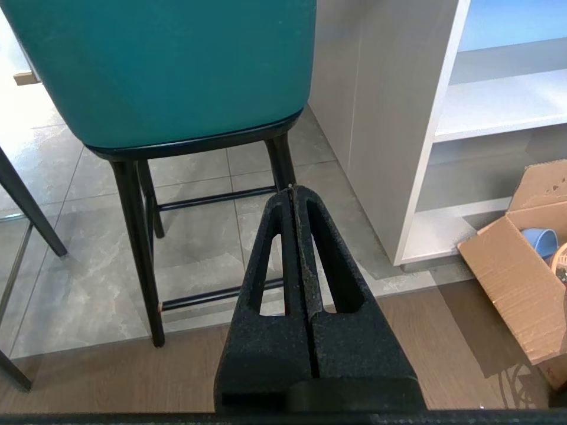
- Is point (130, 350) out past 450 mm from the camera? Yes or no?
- yes
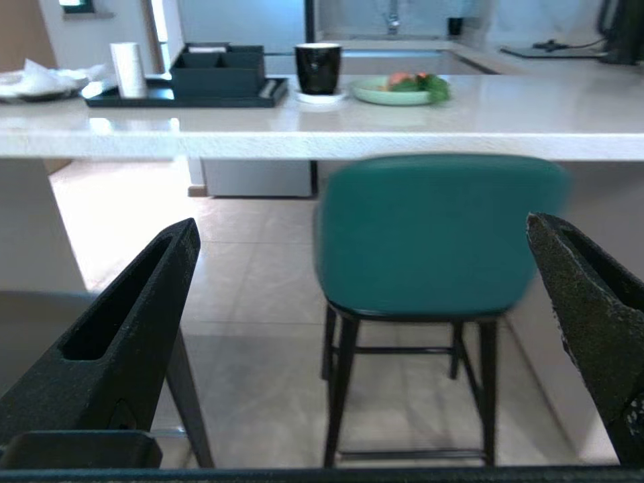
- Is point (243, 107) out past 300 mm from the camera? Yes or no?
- yes
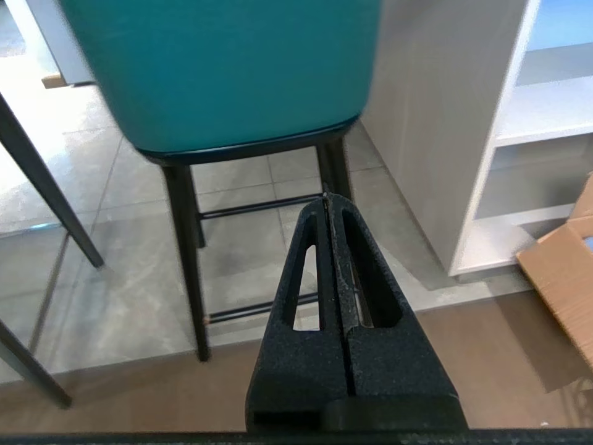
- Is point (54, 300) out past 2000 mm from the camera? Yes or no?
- no
